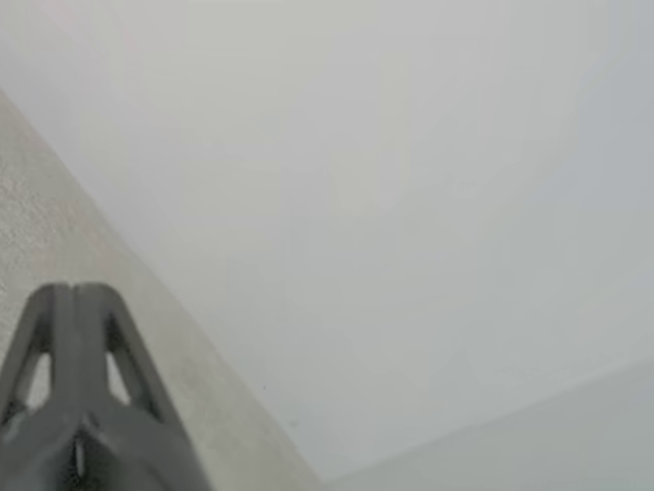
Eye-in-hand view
1. Of the spot at pixel [427, 414] and the spot at pixel [445, 238], which sits deeper in the scene?
the spot at pixel [427, 414]
2. Roughly how far is the spot at pixel [445, 238] from the spot at pixel [427, 414] in the actual scene (mm)?
around 233 mm
3. Find the depth of the spot at pixel [163, 334]. (in mm)
around 436 mm
4. What's the depth of the spot at pixel [459, 300] in this frame (mm)?
around 808 mm
5. Compute the depth of the spot at pixel [362, 244] in camera coordinates. (in mm)
around 744 mm
